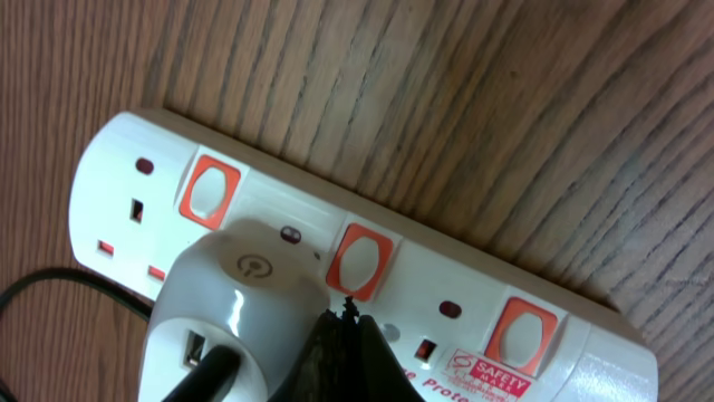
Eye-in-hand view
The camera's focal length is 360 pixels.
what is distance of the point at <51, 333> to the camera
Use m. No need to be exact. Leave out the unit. 0.20
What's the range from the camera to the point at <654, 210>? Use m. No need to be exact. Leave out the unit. 0.11
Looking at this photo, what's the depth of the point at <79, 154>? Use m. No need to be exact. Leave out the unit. 0.15
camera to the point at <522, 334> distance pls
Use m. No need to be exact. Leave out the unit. 0.11
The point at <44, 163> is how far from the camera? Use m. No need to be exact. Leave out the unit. 0.16
